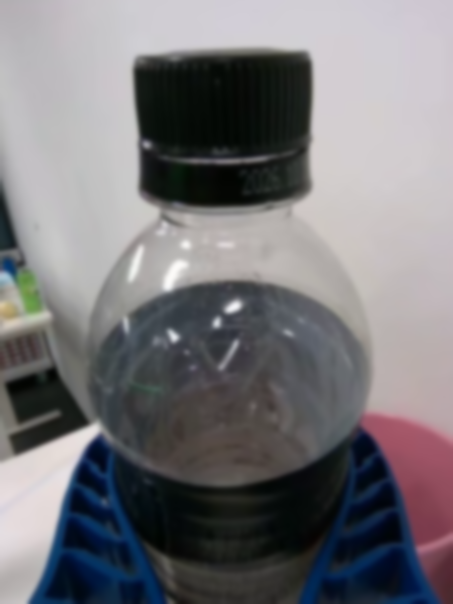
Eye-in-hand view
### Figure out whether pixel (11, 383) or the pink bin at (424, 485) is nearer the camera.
the pink bin at (424, 485)

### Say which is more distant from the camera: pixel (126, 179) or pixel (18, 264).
pixel (18, 264)

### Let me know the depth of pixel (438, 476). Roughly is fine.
around 35 cm

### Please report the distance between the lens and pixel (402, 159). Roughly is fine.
around 33 cm

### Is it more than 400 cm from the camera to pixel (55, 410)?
no

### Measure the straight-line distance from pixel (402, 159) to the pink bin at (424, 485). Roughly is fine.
around 29 cm

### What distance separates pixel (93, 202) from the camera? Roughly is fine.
around 112 cm

